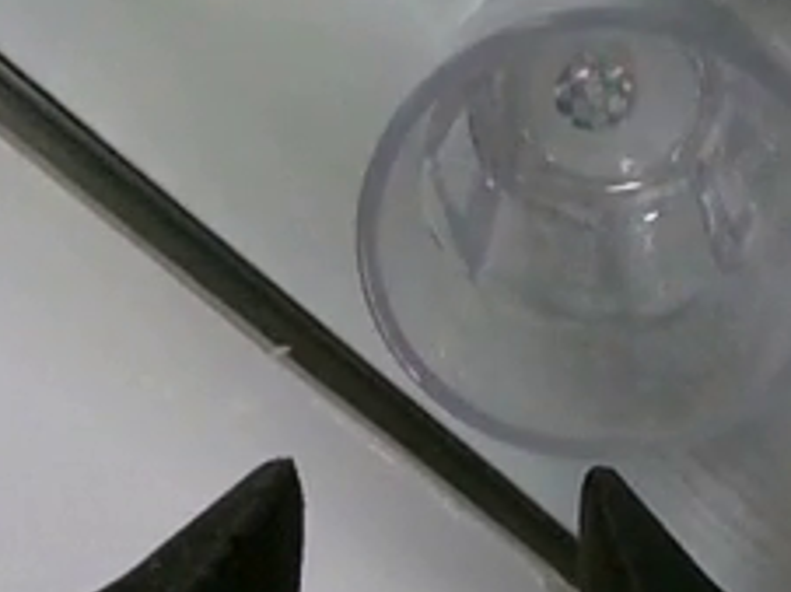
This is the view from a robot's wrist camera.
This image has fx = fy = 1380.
Give your best guess for how wide the cup at pixel (x=607, y=232) is. I need it in inches. A rough figure will do.
Answer:
Close to 3 inches.
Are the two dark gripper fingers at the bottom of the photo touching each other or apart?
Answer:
They are apart.
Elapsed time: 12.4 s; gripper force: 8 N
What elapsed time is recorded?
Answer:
12.4 s
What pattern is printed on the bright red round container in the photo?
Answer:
The round container is not red; it is clear and colourless.
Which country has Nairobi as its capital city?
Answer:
Kenya
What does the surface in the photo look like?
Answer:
A pale, smooth surface crossed by a dark strip
